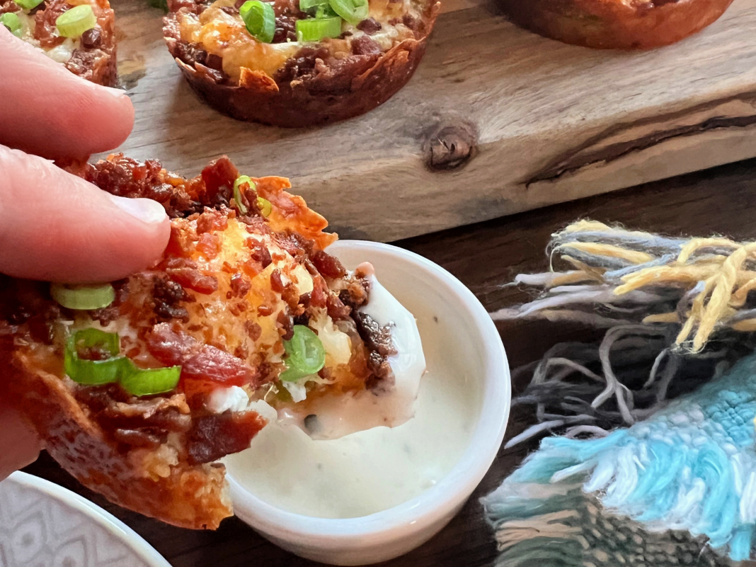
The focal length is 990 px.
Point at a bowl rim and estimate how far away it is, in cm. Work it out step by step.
Position in the image: (446, 484)
Edge pixels: (320, 545), (494, 326)
Apparent size = sqrt((494 - 320)^2 + (545 - 326)^2) = 280 px
Actual size ≈ 5.9 cm
Depth = focal length * actual size / apparent size = 990 * 5.9 / 280 = 20.9 cm
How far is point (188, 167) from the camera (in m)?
0.269
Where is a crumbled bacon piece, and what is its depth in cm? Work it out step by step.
Position in the image: (198, 358)
Edge pixels: (147, 337), (256, 382)
Apparent size = sqrt((256 - 147)^2 + (382 - 337)^2) = 118 px
Actual size ≈ 2.0 cm
Depth = focal length * actual size / apparent size = 990 * 2.0 / 118 = 16.8 cm
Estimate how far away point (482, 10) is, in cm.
31.1
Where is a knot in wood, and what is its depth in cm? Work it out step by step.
Position in the image: (450, 147)
Edge pixels: (426, 162), (474, 131)
Apparent size = sqrt((474 - 426)^2 + (162 - 131)^2) = 57 px
Actual size ≈ 1.5 cm
Depth = focal length * actual size / apparent size = 990 * 1.5 / 57 = 26.1 cm
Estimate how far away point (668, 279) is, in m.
0.236
